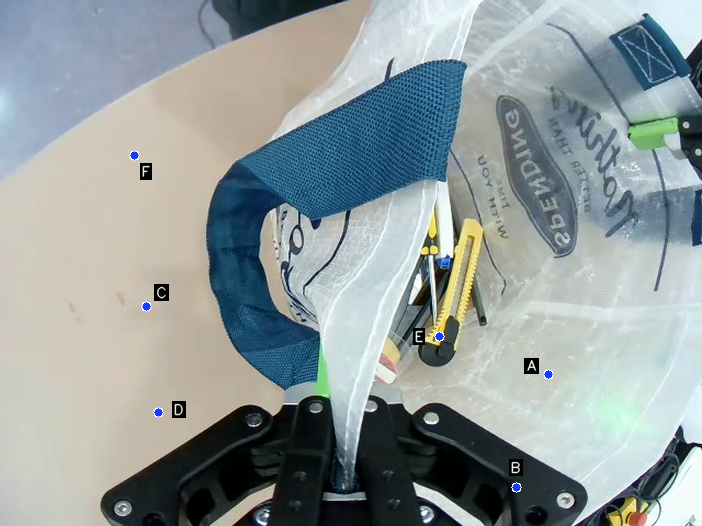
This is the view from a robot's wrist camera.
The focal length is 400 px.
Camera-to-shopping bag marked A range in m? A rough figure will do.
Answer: 0.23 m
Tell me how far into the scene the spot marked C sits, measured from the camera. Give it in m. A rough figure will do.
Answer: 0.34 m
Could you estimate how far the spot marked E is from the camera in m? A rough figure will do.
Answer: 0.33 m
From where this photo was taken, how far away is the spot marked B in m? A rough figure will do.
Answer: 0.08 m
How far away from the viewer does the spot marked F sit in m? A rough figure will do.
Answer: 0.34 m
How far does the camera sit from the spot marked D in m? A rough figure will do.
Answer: 0.34 m
